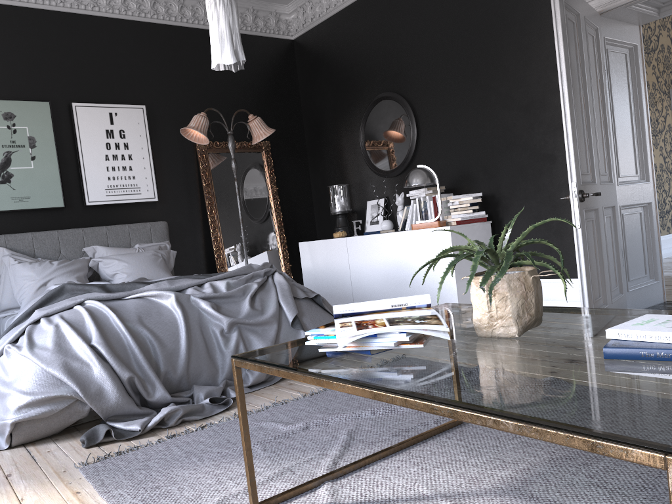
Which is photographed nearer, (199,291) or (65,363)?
(65,363)

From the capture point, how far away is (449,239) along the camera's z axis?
506 cm

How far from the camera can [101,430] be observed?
3044 millimetres

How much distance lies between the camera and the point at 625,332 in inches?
56.1

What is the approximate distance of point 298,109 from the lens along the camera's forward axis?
7.65 m

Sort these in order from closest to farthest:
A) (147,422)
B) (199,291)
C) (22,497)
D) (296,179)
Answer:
(22,497) < (147,422) < (199,291) < (296,179)

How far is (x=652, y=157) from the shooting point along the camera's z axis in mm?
4933

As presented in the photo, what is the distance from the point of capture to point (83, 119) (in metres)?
5.99

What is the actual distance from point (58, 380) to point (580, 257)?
126 inches

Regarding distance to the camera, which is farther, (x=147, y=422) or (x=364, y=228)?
(x=364, y=228)

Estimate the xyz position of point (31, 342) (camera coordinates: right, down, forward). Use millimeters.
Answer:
(-1760, 454, 3360)

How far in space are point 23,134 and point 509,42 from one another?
4.64 m

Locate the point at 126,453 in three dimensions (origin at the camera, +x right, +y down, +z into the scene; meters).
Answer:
(-1.01, 0.92, 2.80)

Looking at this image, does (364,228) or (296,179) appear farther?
(296,179)

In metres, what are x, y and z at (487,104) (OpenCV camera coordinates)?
(1.40, -1.47, 5.34)

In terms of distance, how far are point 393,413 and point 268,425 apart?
0.64m

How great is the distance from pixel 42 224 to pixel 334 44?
3855 millimetres

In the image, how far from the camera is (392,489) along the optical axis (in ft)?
6.82

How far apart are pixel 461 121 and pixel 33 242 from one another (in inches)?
168

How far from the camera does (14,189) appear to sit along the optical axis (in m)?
5.60

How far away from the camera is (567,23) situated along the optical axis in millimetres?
3770

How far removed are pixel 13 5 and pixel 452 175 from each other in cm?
461

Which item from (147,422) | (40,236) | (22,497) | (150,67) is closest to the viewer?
(22,497)
